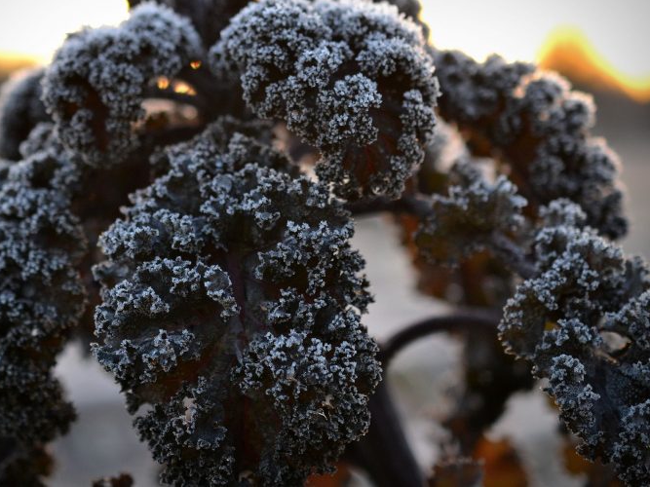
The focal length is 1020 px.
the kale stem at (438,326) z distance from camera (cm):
50
